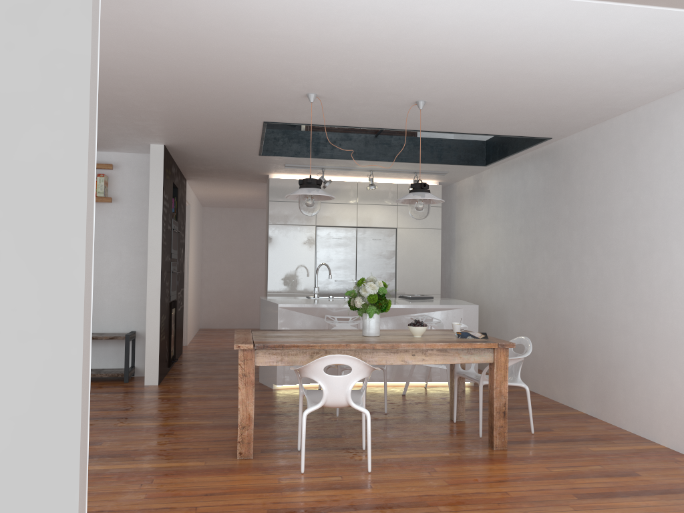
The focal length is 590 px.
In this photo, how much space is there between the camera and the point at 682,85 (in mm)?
4034

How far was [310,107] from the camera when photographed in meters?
4.72

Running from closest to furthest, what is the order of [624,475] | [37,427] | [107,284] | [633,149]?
[37,427] → [624,475] → [633,149] → [107,284]

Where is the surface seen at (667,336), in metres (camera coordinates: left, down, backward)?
(-2.31, 0.57, -4.20)

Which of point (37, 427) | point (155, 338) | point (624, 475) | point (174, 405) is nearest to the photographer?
point (37, 427)

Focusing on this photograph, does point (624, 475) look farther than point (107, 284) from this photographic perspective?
No

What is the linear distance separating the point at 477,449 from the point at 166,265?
4002 millimetres

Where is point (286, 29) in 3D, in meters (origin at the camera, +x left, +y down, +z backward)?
(0.30, -1.23, -3.20)

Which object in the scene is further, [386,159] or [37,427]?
[386,159]

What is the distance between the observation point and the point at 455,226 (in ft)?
27.8

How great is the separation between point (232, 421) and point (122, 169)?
3.41 meters

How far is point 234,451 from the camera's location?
392 cm

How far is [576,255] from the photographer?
212 inches

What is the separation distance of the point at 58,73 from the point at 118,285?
16.7 ft

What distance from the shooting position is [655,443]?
427 cm

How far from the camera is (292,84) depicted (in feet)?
13.6

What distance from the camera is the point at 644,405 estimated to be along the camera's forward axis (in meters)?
4.43

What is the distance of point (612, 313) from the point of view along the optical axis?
4827 mm

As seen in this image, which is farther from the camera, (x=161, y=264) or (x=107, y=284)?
(x=107, y=284)

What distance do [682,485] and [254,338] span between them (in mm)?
2752

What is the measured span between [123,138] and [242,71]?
101 inches

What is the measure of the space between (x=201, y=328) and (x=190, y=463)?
8721 millimetres

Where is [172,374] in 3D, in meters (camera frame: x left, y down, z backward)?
(1.94, 1.35, -6.79)
